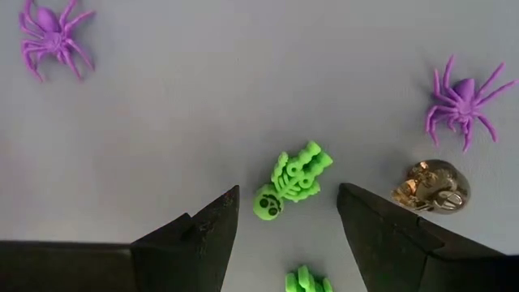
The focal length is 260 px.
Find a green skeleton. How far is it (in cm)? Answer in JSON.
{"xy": [294, 185], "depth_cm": 9.6}
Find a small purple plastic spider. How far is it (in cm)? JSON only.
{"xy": [464, 100], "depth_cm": 9.6}
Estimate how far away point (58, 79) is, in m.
0.105
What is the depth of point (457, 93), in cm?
9.7
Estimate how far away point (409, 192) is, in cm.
9.7
